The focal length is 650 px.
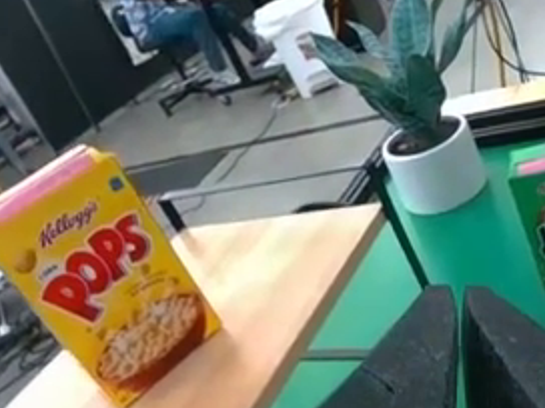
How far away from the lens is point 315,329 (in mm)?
369

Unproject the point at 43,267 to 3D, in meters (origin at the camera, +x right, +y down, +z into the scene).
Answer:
(-0.105, 0.030, 0.329)

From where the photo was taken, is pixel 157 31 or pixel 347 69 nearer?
pixel 347 69

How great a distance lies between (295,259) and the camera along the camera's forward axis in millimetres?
432

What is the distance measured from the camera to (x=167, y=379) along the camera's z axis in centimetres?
38.4

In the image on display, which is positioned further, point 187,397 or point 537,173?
point 537,173

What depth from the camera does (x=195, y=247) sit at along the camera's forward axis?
524 millimetres

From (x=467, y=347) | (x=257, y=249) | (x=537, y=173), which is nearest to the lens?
(x=467, y=347)

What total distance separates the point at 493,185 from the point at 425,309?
0.629m

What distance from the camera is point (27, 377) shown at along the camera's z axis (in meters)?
2.792

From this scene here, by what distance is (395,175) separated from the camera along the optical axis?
696 mm

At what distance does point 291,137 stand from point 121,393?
3.556 meters

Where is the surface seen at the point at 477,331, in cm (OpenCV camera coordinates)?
(2.8, 1.7, 8.5)

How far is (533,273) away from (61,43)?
229.07 inches

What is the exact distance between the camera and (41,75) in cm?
573.8

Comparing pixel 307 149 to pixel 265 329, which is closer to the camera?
pixel 265 329

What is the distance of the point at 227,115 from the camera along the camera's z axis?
4867 mm

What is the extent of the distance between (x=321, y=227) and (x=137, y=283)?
0.141 metres

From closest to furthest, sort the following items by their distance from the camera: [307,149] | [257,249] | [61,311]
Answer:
[61,311], [257,249], [307,149]

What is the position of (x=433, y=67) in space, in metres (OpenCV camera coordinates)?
(0.163, -0.139, 0.639)

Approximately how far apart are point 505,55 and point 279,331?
1.278 metres

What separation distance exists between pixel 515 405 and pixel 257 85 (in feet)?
17.162

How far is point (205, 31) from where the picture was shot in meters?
5.007
